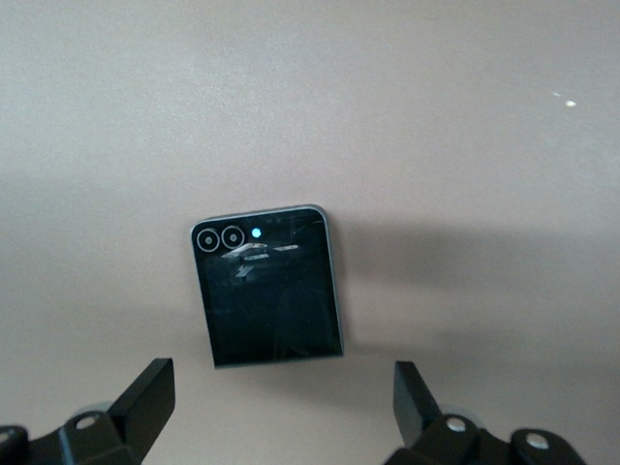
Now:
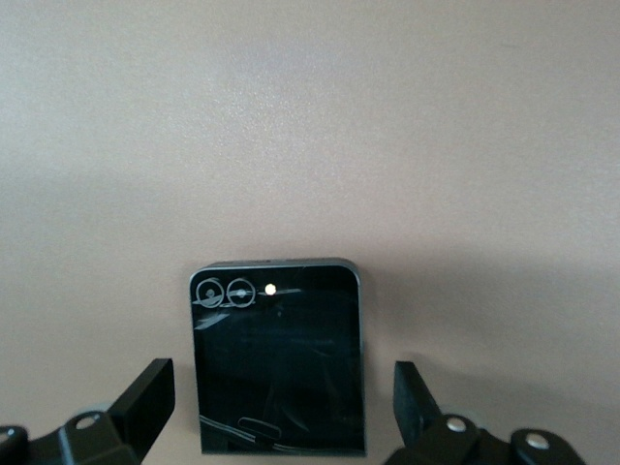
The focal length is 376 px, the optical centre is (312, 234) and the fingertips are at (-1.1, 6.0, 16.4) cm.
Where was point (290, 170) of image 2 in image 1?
[263, 135]
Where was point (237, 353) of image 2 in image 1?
[235, 286]
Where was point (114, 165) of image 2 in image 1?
[116, 144]
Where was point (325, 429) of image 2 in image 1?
[309, 341]
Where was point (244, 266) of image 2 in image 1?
[234, 216]
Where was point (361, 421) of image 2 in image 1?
[337, 330]
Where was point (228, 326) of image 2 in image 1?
[226, 266]
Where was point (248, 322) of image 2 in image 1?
[241, 261]
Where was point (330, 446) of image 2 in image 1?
[315, 353]
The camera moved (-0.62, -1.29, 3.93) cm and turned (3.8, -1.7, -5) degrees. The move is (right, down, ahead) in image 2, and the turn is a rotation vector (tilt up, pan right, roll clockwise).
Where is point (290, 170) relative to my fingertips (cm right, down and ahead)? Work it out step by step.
In image 1: (263, 135)
Lens distortion: small
Without the rotation = (263, 135) rotated by (-3.8, 1.7, 5) degrees = (283, 158)
Parallax in y = 158 - 170 = -12 px
Pixels from centre = 158 - 234 = -76 px
Depth = (focal length * move down - pixels from centre * move ahead) / parallax = (376 * (-1.29) - (-76) * 3.93) / (-12) = (-485.04 - (-298.68)) / (-12) = -186.36 / (-12) = 15.5 cm
Right of the camera = (x - centre x) * depth / focal length = (290 - 312) * 15.5 / 376 = -0.9 cm
Down from the camera = (y - centre y) * depth / focal length = (170 - 234) * 15.5 / 376 = -2.6 cm
Offset = (right, down, depth) - fingertips = (-0.9, -2.6, 15.5) - (-1.1, 6.0, 16.4) = (0.2, -8.6, -0.9) cm
Would the fingertips close on that exact spot? no
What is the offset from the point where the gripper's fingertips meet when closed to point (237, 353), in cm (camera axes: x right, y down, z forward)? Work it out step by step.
In image 1: (235, 286)
Lens distortion: small
Without the rotation = (235, 286) rotated by (-3.8, 1.7, 5) degrees = (240, 305)
Parallax in y = 305 - 353 = -48 px
Pixels from centre = 305 - 234 = 71 px
Depth = (focal length * move down - pixels from centre * move ahead) / parallax = (376 * (-1.29) - 71 * 3.93) / (-48) = (-485.04 - 279.03) / (-48) = -764.07 / (-48) = 15.9 cm
Right of the camera = (x - centre x) * depth / focal length = (237 - 312) * 15.9 / 376 = -3.2 cm
Down from the camera = (y - centre y) * depth / focal length = (353 - 234) * 15.9 / 376 = 5.0 cm
Offset = (right, down, depth) - fingertips = (-3.2, 5.0, 15.9) - (-1.1, 6.0, 16.4) = (-2.1, -1.0, -0.5) cm
Would the fingertips close on that exact spot? maybe
